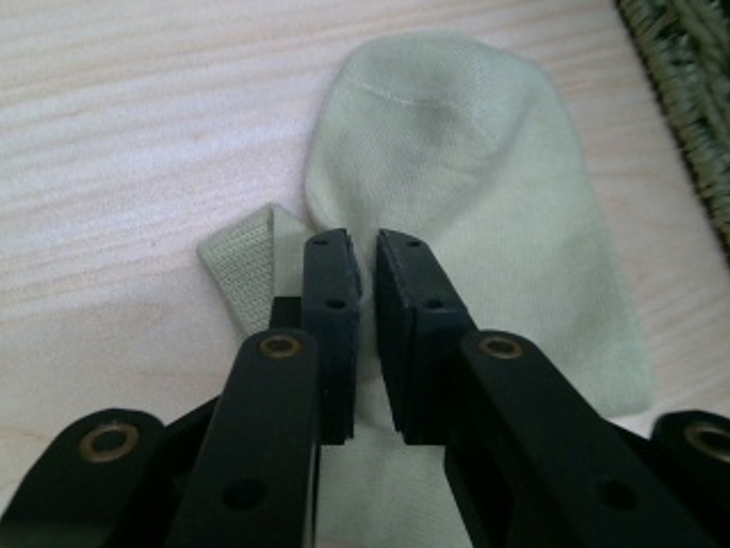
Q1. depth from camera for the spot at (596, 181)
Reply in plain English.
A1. The depth is 135 mm.

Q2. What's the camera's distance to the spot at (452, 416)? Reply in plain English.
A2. Roughly 83 mm from the viewpoint.

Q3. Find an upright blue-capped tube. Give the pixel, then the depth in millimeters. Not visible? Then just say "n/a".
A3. n/a

